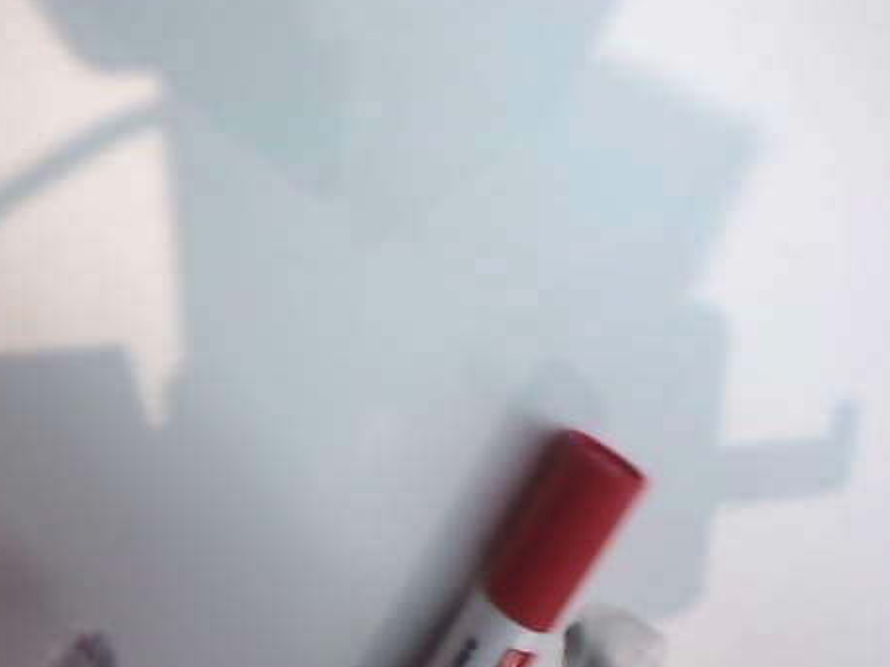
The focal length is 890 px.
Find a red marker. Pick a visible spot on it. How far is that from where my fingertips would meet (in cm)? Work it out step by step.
Where the fingertips would meet: at (340, 633), depth ≈ 9.6 cm
Red marker: at (583, 489), depth ≈ 15.5 cm
Forward = object depth - fingertip depth = 15.5 - 9.6 = 5.9 cm
Right of the fingertips ≈ 3.7 cm
Down from the fingertips ≈ -0.2 cm
Total distance = √(forward² + right² + down²) = √(5.9² + 3.7² + (-0.2)²) = 7.0 cm
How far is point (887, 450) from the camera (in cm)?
18.1
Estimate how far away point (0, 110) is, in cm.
12.8
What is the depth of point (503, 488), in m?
0.164
